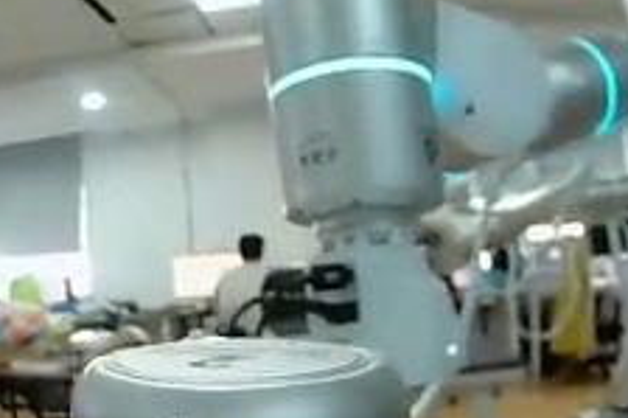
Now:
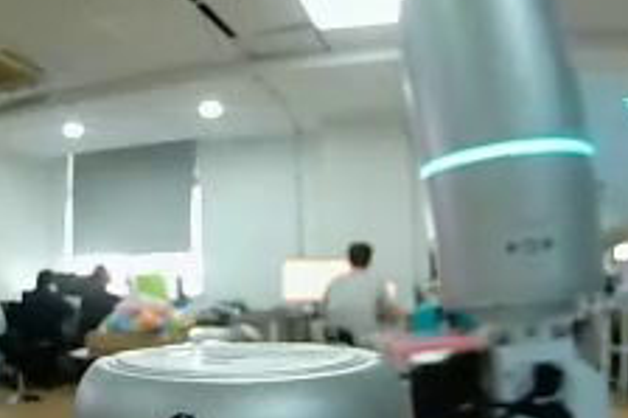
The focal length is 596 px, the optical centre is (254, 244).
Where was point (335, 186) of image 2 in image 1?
[223, 177]
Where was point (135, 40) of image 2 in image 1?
[12, 29]
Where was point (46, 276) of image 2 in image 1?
out of view
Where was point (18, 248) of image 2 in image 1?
out of view
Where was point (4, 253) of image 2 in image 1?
out of view
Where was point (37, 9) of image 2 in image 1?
out of view
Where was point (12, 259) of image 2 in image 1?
out of view
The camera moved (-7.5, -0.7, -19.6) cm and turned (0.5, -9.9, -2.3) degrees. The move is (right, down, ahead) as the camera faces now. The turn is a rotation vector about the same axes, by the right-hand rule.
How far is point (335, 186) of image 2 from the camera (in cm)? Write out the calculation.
Match in image 1: (223, 177)
Lens distortion: small
With the camera's turn undone = (223, 177) rotated by (-0.5, 9.9, 2.3) degrees = (329, 183)
Disparity in x = 329 - 335 = -6 px, too small to triangulate
Estimated depth ≈ 512.2 cm
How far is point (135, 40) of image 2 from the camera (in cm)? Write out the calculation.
Match in image 1: (12, 29)
Lens distortion: too large to triangulate
Estimated depth ≈ 374.9 cm
